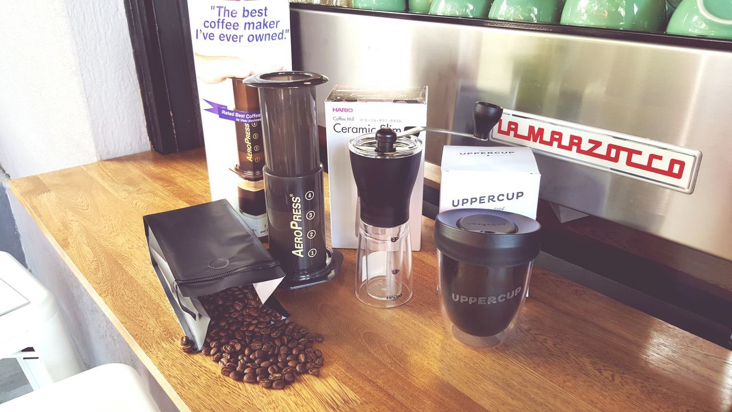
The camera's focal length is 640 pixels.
The camera sees the la marzocco badge at a depth of 69 centimeters.
From the viewpoint of this photo, the black travel mug is 59 centimeters away.
In camera coordinates, the aeropress coffee maker seen at column 294, row 178 has a depth of 70 centimeters.
From the viewpoint, pixel column 7, row 269 is farther than the mug lid seen at column 488, row 237 by approximately 37 centimeters.
